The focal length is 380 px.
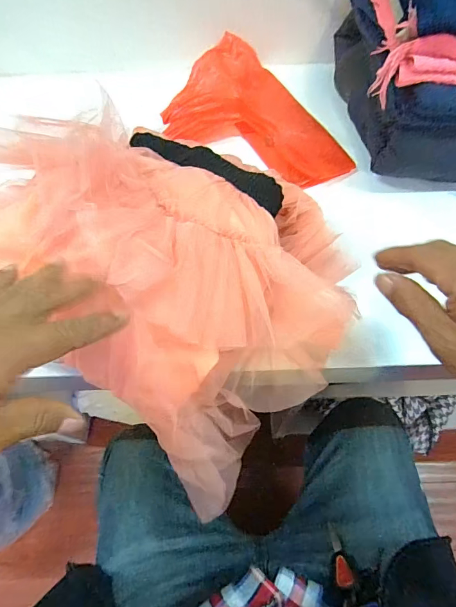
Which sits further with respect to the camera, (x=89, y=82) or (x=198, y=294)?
(x=89, y=82)

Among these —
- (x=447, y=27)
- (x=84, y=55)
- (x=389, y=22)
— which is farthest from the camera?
(x=84, y=55)

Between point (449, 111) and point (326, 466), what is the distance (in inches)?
19.62

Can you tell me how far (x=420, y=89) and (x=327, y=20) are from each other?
239mm

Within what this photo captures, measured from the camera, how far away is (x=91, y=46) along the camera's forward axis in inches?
25.07

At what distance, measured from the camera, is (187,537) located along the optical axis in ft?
1.686

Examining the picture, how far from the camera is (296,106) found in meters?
0.548

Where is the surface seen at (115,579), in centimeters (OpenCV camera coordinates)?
(-14.4, 35.1, 48.5)

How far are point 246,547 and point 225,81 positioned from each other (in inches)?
23.87

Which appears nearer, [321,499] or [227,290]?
[227,290]

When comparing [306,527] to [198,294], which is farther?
[306,527]

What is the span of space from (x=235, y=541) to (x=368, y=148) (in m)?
0.546

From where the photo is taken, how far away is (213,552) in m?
0.499

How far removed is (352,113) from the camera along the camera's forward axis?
518mm

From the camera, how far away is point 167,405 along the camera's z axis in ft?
1.052

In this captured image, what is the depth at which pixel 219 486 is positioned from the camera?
1.188ft

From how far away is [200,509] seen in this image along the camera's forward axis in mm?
340

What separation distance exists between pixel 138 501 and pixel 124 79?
27.76 inches

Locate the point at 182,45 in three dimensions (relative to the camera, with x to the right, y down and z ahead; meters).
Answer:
(-0.076, -0.434, 0.639)

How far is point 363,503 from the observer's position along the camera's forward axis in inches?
20.37

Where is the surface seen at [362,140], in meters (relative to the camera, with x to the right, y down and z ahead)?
(0.178, -0.216, 0.504)

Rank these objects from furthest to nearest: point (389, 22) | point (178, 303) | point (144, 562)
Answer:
point (144, 562), point (389, 22), point (178, 303)

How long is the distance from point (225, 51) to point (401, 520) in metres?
0.665
